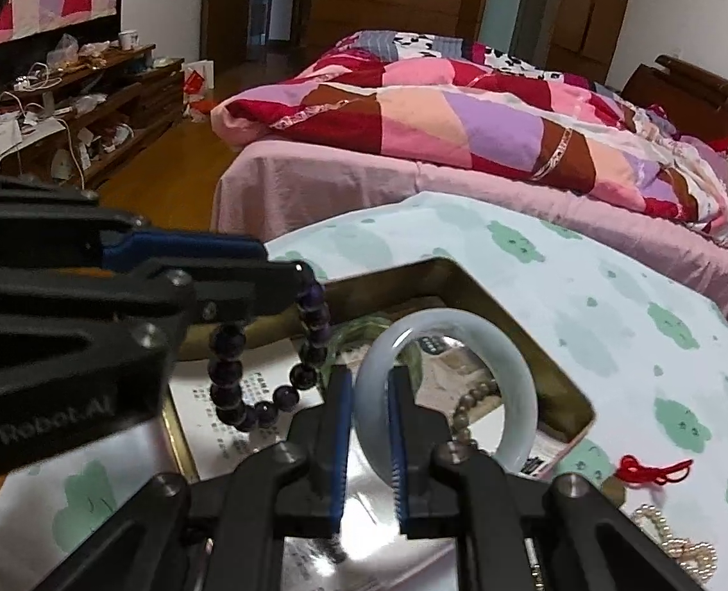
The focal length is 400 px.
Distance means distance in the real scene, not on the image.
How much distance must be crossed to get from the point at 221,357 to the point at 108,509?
0.363 feet

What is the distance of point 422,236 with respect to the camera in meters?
0.348

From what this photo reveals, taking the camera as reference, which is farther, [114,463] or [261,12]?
[261,12]

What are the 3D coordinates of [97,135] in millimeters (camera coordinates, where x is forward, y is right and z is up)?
(1378, -1214, 711)

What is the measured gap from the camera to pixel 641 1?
75.12 inches

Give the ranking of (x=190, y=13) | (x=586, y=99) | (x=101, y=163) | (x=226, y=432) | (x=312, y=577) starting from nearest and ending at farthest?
1. (x=312, y=577)
2. (x=226, y=432)
3. (x=586, y=99)
4. (x=101, y=163)
5. (x=190, y=13)

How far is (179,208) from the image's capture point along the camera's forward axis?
1.418 meters

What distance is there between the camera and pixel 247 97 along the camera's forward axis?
2.657 ft

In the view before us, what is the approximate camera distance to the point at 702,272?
2.801 ft

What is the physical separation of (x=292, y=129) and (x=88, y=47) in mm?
1292

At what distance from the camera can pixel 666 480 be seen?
0.184 metres

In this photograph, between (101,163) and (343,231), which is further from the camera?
(101,163)

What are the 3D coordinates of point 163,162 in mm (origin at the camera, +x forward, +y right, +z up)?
(1680, -992, 645)

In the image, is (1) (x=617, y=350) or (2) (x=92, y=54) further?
(2) (x=92, y=54)

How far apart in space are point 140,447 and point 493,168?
0.865 metres

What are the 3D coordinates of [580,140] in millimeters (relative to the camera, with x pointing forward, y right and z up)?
(876, 578, 406)

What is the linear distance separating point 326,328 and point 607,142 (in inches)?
45.71

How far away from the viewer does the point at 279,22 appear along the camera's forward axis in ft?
12.777

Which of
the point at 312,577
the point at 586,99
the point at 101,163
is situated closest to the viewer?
the point at 312,577

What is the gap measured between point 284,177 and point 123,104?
1.474 meters

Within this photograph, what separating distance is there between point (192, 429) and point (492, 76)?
3.933ft

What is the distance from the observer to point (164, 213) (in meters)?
1.372

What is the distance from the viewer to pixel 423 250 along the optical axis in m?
0.334
